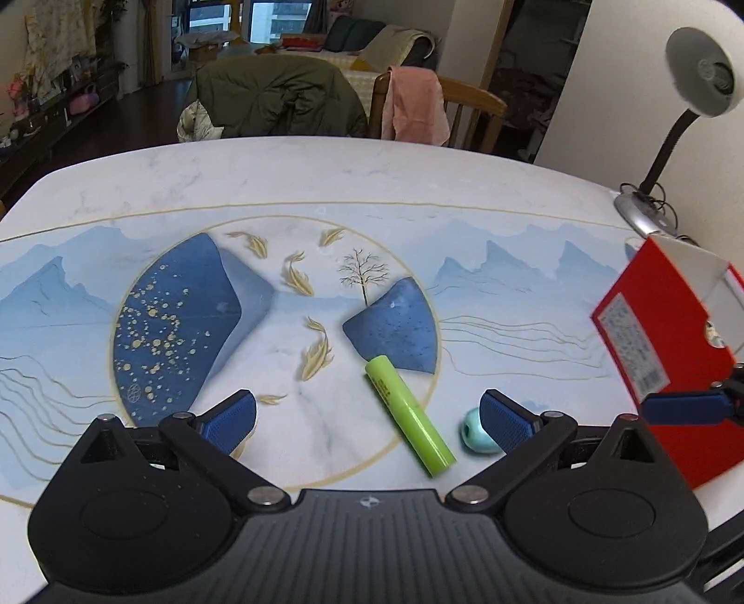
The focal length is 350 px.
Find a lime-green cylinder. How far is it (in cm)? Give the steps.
Pixel: (409, 414)
Opposite edges: (395, 423), (421, 406)
Size in pixels = sqrt((421 - 395)^2 + (423 - 406)^2) = 31 px
True size ≈ 1.8 cm
Distance from the camera = focal length * true size / size in pixels = 350 * 1.8 / 31 = 20.3 cm
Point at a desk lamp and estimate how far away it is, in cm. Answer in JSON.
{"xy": [651, 205], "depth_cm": 52.5}
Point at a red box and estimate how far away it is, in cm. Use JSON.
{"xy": [665, 353], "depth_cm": 21.2}
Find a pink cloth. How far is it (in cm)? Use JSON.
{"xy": [414, 107], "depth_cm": 93.6}
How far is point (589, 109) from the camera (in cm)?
80.3
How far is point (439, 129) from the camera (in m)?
1.025
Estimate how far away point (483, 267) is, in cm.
32.6
